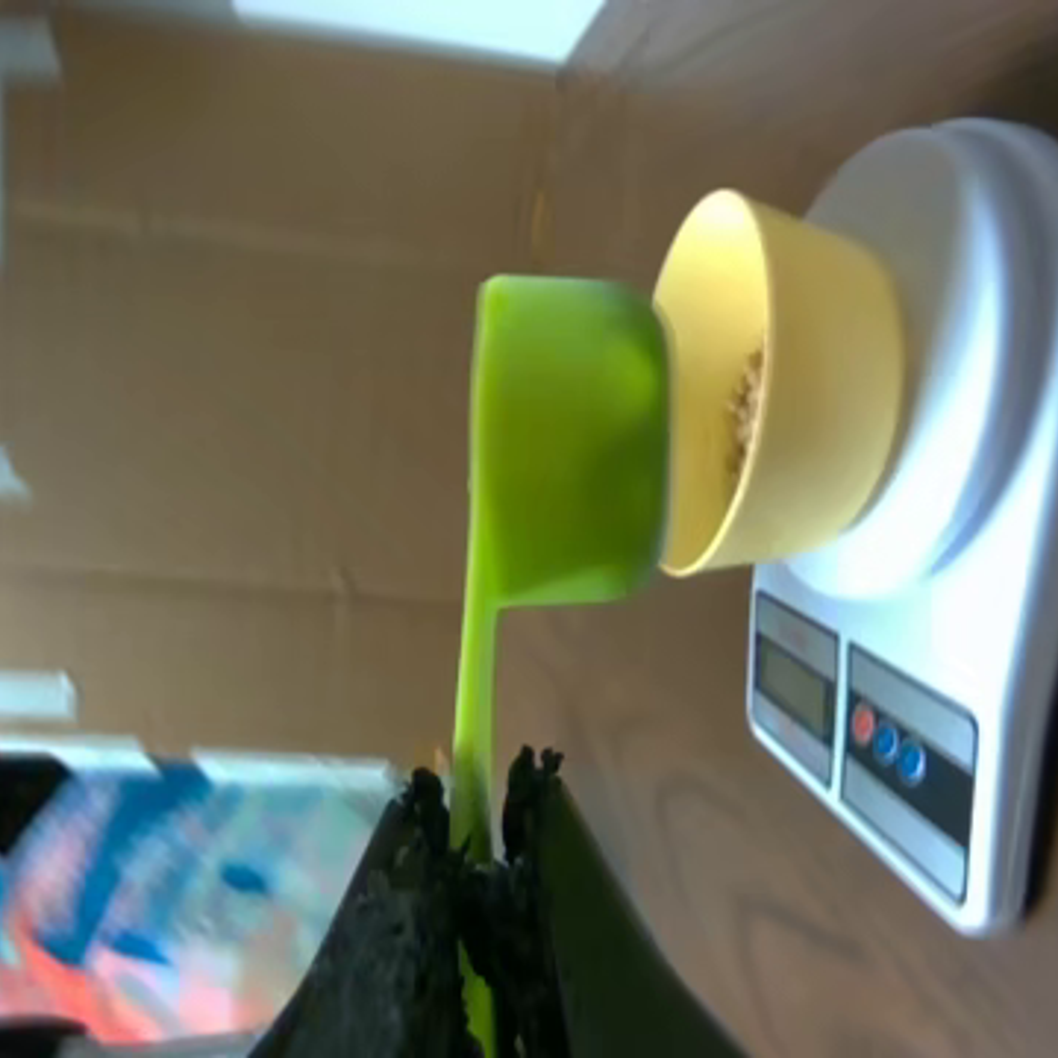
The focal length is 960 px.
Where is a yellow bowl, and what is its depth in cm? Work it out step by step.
Position in the image: (771, 289)
Edges: (777, 211), (785, 555)
Apparent size = √((785 - 777)² + (555 - 211)²) = 344 px
Actual size ≈ 9.5 cm
Distance from the camera = focal length × actual size / apparent size = 960 × 9.5 / 344 = 26.5 cm
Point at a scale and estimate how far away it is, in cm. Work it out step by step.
Position in the image: (909, 621)
Edges: (879, 857), (991, 122)
Apparent size = √((991 - 879)² + (857 - 122)²) = 743 px
Actual size ≈ 21.4 cm
Distance from the camera = focal length × actual size / apparent size = 960 × 21.4 / 743 = 27.7 cm
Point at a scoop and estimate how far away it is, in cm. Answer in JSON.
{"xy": [568, 436], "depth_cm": 11.1}
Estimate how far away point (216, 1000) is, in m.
1.168
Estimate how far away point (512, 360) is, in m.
0.113
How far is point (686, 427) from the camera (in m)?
0.352
